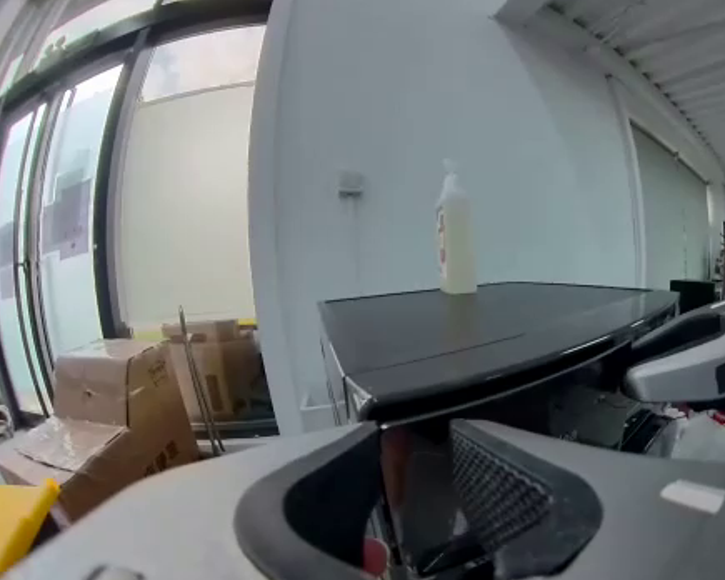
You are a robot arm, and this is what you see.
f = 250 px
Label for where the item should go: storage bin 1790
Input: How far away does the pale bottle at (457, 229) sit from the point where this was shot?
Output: 0.483 metres
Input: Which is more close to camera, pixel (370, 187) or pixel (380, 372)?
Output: pixel (380, 372)
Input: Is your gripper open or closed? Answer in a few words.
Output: It is open
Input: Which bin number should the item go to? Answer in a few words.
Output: Bin 1790
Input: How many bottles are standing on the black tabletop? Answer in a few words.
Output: Just one
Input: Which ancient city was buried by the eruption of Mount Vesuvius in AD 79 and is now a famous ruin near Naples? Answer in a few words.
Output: Pompeii
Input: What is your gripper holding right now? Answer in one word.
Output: Nothing
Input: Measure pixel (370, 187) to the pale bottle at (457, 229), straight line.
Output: 0.518 metres
